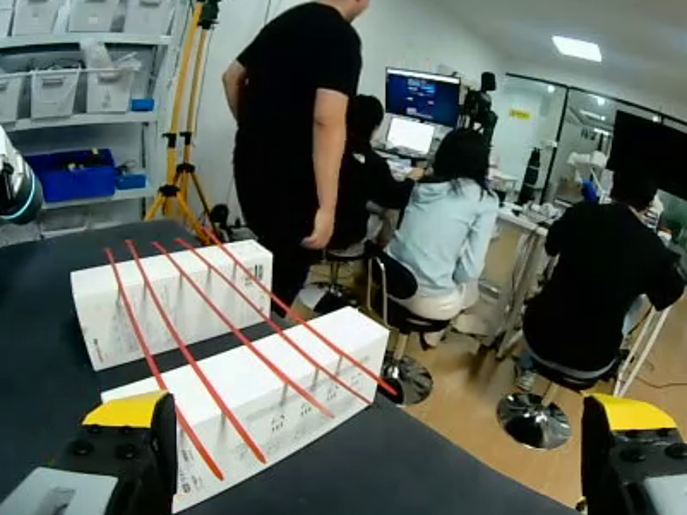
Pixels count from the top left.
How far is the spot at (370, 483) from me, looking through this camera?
304 millimeters
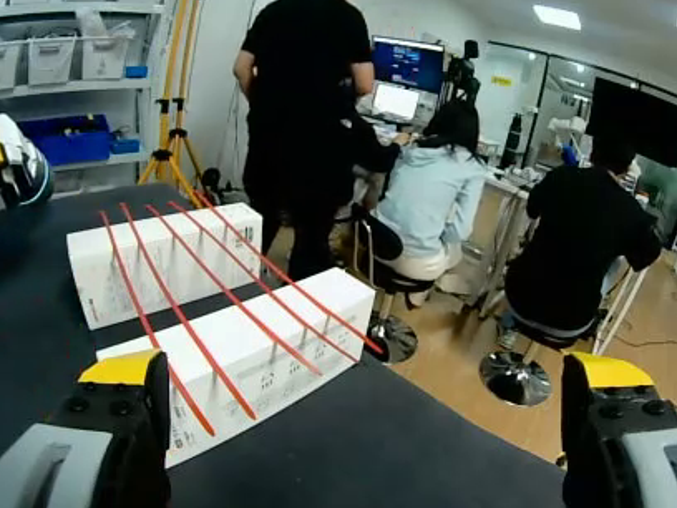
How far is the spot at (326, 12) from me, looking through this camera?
1001 millimeters
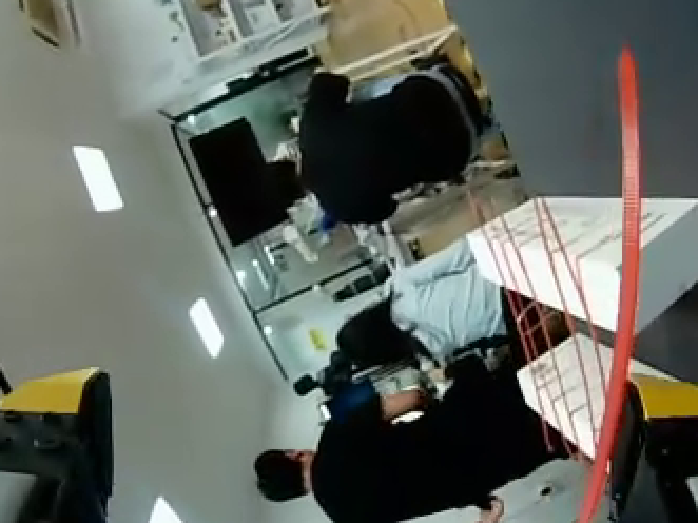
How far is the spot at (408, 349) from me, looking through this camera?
1506 millimeters
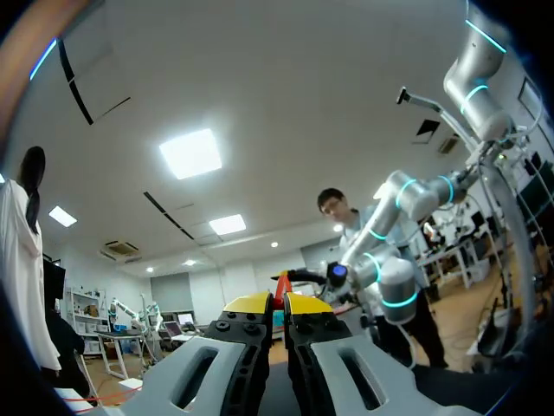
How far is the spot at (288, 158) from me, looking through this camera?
2317 millimeters
